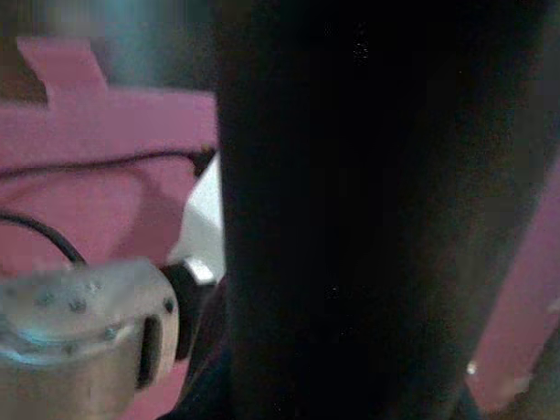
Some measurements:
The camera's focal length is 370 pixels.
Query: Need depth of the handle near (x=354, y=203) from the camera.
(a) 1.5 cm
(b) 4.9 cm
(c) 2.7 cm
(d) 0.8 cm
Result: b
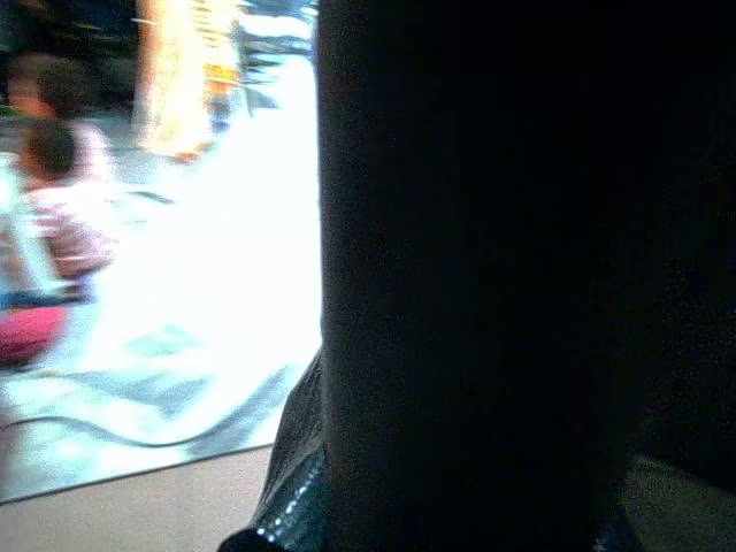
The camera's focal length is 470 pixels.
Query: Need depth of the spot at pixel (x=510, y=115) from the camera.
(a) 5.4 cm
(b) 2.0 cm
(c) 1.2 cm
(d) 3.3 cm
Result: a
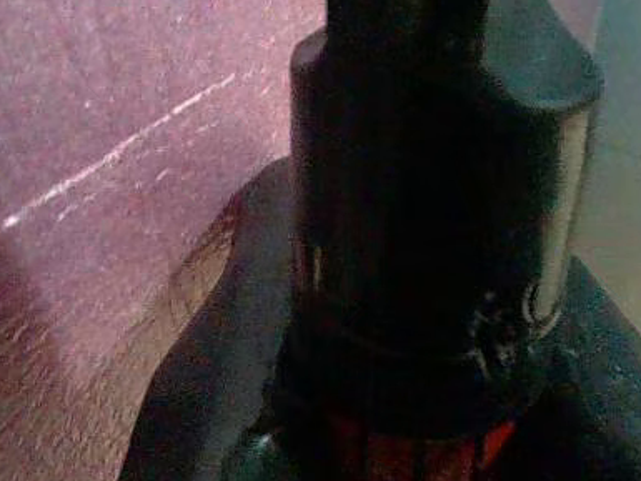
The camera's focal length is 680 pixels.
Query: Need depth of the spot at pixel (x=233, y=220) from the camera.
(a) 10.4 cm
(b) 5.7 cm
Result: a
